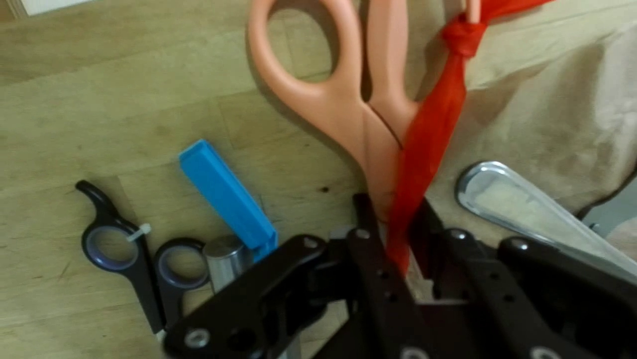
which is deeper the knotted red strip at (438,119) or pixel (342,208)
pixel (342,208)
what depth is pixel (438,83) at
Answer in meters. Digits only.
0.145
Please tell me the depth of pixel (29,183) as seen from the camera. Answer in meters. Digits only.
0.168
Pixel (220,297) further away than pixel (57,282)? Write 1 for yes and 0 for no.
0
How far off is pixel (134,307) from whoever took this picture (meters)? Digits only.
0.196
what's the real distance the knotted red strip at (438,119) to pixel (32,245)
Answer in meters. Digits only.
0.200
